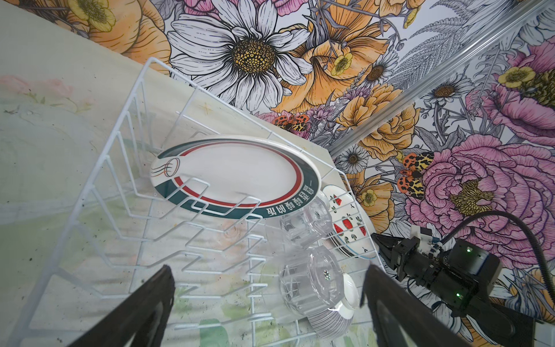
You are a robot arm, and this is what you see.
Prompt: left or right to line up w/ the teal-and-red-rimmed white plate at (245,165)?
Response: left

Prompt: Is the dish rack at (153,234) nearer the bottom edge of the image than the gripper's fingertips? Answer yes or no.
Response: No.

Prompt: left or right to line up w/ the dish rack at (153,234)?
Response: left

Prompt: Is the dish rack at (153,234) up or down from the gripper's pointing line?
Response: down

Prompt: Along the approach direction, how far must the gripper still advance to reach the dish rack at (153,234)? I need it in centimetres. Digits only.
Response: 12.6

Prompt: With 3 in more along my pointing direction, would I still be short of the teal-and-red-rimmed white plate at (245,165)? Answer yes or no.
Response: Yes.

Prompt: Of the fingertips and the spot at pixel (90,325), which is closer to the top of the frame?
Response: The fingertips.

